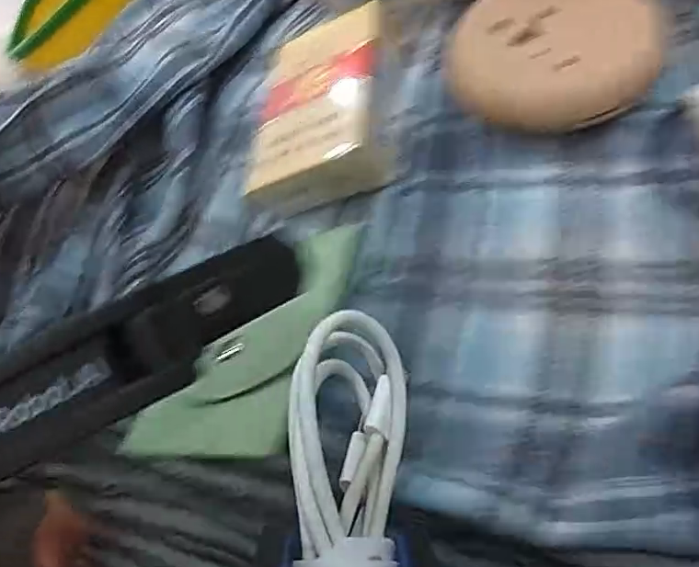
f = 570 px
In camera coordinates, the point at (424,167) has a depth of 20 cm.
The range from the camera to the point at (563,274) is 16 cm.
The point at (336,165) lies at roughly 19 cm from the camera.
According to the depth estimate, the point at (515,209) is 17 cm from the camera.
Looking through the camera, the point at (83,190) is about 32 cm away.
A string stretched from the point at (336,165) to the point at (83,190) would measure 20 cm.
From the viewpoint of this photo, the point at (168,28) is 32 cm away.
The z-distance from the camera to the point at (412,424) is 16 cm.
